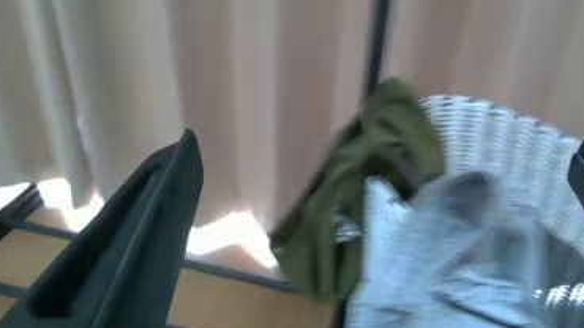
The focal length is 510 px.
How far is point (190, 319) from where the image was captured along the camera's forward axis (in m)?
0.889

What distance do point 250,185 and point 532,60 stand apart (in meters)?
0.577

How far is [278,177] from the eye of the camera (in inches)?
40.77

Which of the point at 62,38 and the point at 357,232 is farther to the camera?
the point at 62,38

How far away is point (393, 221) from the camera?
46.6 cm

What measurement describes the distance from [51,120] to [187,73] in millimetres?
300

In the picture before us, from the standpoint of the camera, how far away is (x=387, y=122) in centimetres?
48.4

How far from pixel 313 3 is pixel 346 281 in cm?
46.1

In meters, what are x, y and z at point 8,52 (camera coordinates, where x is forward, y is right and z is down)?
(0.937, -0.477, -0.188)

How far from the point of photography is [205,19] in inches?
33.17

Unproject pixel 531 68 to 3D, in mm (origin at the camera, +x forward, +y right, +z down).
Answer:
(825, 399, -160)

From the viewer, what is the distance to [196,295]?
3.050 feet

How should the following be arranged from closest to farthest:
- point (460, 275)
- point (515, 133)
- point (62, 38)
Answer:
1. point (460, 275)
2. point (515, 133)
3. point (62, 38)

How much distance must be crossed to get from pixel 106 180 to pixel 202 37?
0.384 metres

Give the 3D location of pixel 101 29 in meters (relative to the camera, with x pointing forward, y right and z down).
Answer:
(0.883, -0.305, -0.219)

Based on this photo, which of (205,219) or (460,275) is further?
(205,219)

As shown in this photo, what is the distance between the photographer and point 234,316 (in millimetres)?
895

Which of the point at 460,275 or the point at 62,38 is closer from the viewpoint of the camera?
the point at 460,275

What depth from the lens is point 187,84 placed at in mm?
929

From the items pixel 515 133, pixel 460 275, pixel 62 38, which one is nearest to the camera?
pixel 460 275

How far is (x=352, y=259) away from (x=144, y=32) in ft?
1.864

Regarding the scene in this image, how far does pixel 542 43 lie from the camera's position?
0.797m

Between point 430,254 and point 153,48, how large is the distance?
652 mm
